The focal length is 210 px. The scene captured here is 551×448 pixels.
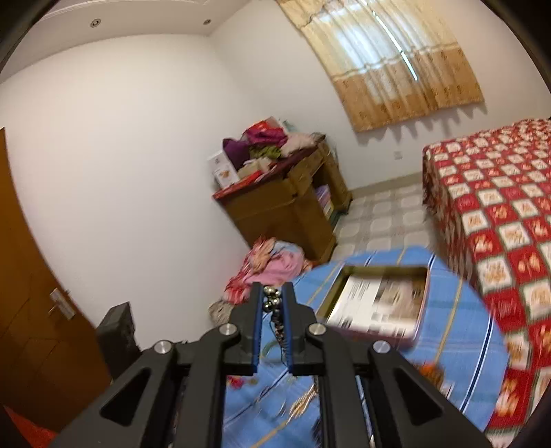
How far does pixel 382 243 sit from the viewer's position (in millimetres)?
1402

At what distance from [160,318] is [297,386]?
107.3 centimetres

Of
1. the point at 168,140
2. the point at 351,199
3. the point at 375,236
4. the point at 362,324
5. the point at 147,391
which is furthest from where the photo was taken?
the point at 351,199

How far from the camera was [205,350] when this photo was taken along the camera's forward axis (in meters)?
0.065

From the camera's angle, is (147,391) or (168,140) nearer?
(147,391)

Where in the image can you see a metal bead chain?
[272, 299]

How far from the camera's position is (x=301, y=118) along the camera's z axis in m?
1.981

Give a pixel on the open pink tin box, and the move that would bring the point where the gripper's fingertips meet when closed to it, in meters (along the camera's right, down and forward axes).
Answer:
[378, 303], offset (0.213, 0.095, 0.228)

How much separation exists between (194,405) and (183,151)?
1602 mm

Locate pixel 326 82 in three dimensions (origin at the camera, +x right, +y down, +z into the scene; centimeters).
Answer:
(56.3, -149.9, 161.4)

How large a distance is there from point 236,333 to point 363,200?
7.590 ft

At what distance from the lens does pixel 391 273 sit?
0.376 m

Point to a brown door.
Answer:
[31, 309]

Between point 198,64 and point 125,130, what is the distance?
3.890 feet

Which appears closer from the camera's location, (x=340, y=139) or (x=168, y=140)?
(x=168, y=140)

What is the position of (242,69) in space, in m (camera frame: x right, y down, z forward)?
(-0.303, -1.897, 1.861)

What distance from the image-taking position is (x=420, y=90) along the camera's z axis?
1164 mm

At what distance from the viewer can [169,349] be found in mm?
63

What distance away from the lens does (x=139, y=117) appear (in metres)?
1.100

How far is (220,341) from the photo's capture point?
0.232ft
